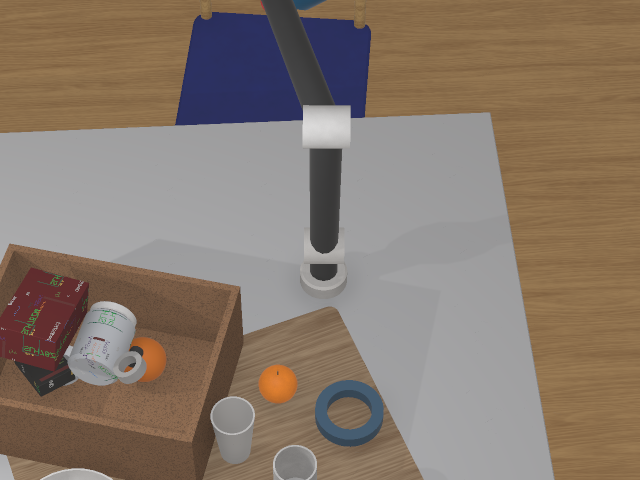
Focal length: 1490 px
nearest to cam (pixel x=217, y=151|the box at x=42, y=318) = box at x=42, y=318
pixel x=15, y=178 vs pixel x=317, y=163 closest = pixel x=317, y=163
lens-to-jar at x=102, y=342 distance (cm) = 243
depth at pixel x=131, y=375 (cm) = 239
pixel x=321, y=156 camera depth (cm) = 224
